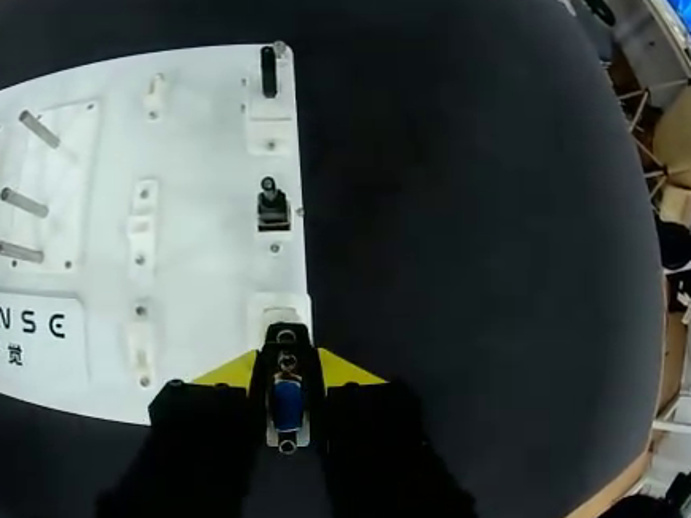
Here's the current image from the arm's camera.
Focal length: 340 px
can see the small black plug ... True.
